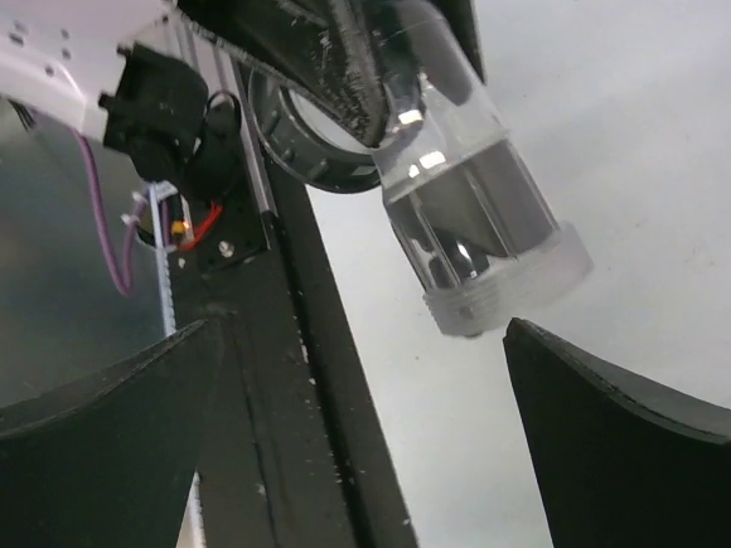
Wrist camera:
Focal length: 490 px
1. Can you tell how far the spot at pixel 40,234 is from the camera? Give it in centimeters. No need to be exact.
It's about 58cm away.
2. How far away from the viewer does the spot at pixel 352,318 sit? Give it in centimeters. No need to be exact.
It's about 41cm away.
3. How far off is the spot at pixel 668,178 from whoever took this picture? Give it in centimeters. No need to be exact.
37cm from the camera.
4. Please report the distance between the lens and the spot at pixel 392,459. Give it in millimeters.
358mm.
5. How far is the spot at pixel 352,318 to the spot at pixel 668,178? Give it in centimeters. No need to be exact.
Around 27cm, point to point.
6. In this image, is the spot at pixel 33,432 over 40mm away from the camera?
Yes
